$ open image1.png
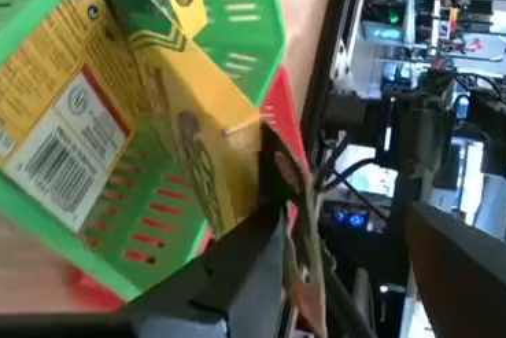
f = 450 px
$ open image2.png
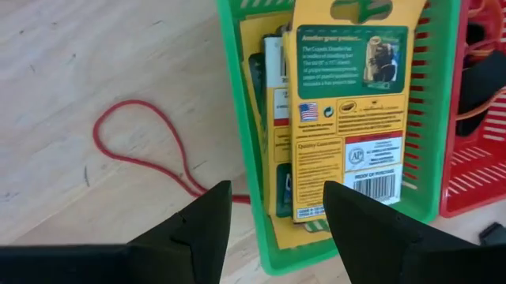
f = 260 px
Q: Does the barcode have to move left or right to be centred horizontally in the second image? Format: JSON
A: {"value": "left"}
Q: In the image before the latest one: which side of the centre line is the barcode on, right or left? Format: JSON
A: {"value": "left"}
